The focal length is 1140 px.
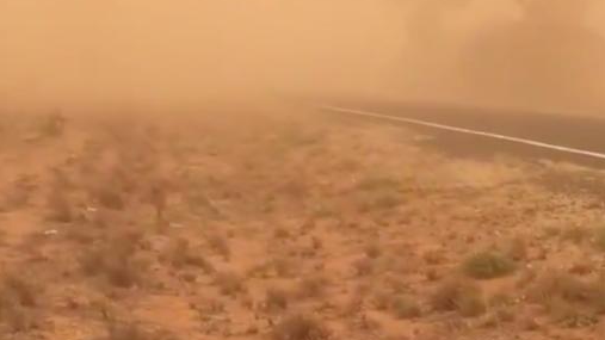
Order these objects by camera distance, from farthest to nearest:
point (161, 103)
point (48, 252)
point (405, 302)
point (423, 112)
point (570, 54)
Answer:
point (570, 54), point (161, 103), point (423, 112), point (48, 252), point (405, 302)

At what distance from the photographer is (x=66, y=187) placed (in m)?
23.8

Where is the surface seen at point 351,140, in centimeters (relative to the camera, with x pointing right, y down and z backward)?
(138, -85, -3226)

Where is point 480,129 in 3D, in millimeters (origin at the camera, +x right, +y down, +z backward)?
(5509, -1261, -35327)

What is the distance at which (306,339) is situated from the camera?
13344 mm

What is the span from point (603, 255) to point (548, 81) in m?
53.2

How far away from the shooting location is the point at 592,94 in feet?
219

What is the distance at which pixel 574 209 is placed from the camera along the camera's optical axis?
18256mm

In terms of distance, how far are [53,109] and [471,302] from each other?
3627cm

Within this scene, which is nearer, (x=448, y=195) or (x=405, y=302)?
(x=405, y=302)

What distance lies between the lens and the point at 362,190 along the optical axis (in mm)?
23297

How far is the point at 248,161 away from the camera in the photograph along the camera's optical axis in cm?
2927

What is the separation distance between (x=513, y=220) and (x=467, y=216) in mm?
1145

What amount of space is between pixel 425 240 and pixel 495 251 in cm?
206

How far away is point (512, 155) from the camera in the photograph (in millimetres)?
26548

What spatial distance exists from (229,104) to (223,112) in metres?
7.38

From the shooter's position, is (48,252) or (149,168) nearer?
(48,252)

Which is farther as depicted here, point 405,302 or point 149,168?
point 149,168

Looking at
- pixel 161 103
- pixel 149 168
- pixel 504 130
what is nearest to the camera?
pixel 149 168

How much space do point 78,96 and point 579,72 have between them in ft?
95.6

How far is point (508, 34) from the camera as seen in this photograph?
69039 mm

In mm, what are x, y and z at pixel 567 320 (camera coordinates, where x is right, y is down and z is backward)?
(2984, 1686, -12986)

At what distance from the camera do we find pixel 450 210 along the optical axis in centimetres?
2003
